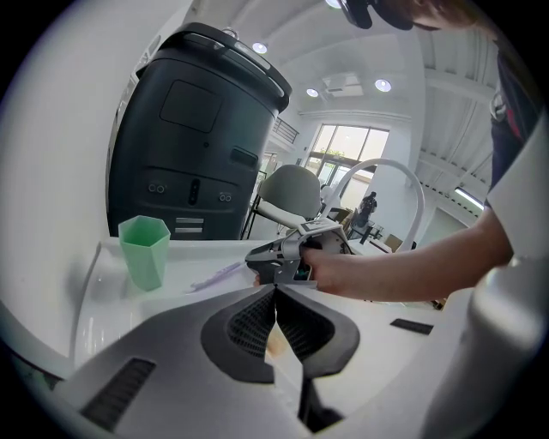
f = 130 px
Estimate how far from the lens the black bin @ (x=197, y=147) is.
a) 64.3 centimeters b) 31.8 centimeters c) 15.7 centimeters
b)
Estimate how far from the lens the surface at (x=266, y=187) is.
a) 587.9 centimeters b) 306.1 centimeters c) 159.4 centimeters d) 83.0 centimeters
d)
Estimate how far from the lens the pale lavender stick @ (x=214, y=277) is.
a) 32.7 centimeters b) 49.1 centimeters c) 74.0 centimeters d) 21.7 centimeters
d)
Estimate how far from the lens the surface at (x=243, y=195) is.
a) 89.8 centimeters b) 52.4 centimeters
b)
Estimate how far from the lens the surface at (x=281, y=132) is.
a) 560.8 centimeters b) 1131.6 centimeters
a)
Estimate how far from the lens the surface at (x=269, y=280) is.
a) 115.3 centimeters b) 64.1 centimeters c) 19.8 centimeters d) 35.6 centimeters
c)
